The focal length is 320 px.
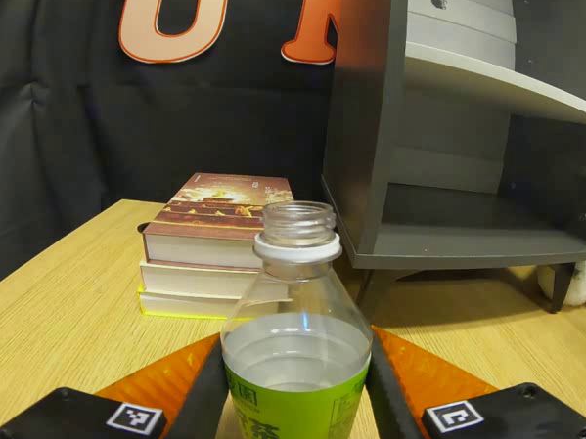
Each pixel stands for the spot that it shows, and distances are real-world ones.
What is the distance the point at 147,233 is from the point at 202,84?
48.0cm

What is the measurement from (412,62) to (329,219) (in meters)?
0.214

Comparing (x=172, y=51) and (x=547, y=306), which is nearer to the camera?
(x=547, y=306)

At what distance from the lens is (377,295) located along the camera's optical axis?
1.076 ft

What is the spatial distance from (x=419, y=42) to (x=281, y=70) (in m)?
0.298

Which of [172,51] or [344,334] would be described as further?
[172,51]

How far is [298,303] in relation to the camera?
4.40 inches

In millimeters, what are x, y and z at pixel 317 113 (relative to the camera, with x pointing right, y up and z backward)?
(53, 256, -632)

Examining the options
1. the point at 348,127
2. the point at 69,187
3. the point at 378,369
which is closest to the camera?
the point at 378,369

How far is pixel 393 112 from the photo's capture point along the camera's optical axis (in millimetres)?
235

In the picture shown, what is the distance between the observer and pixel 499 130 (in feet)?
1.616

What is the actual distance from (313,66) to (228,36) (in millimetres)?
209

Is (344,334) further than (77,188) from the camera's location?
No

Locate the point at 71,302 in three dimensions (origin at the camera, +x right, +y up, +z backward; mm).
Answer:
(-285, -130, -320)

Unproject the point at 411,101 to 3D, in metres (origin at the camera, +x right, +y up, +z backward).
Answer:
(0.205, 0.228, -0.475)

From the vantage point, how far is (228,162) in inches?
27.08

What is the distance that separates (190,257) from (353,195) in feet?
0.614

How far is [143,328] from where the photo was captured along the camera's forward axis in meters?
0.314

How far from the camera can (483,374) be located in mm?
267

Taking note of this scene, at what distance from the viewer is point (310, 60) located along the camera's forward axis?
1.907 ft

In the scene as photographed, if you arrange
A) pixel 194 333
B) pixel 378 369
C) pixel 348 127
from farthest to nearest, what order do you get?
1. pixel 348 127
2. pixel 194 333
3. pixel 378 369

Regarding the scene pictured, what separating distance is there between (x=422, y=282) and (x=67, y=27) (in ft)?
3.531

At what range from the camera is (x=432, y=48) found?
206mm
